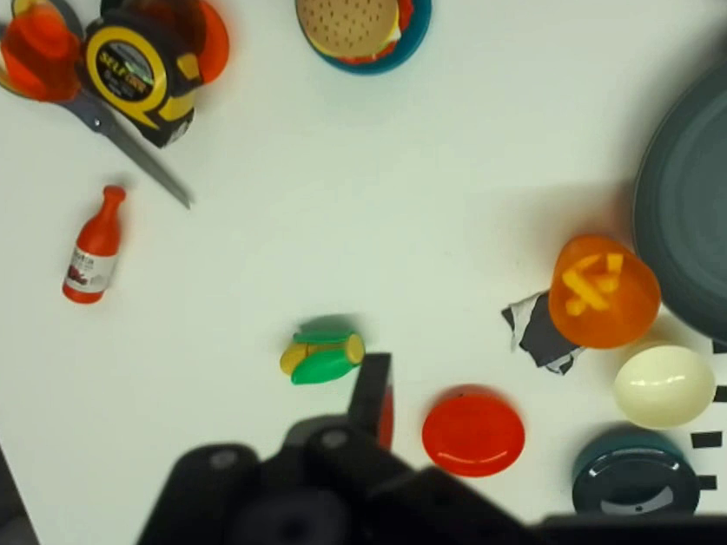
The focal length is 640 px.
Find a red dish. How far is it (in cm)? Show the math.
Position in the image: (474, 434)
Edge pixels: (428, 409), (519, 455)
Size in the image = sqrt((519 - 428)^2 + (455 - 409)^2) = 102 px
Physical size ≈ 9.9 cm
Depth = focal length * physical size / size in the image = 640 * 9.9 / 102 = 62.1 cm
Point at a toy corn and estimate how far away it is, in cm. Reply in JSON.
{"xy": [323, 357], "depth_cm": 54.1}
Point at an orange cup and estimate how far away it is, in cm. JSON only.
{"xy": [617, 324], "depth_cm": 45.7}
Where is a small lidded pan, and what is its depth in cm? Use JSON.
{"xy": [636, 477], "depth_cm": 58.2}
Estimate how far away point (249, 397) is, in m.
0.621
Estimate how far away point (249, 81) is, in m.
0.501
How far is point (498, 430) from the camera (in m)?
0.602
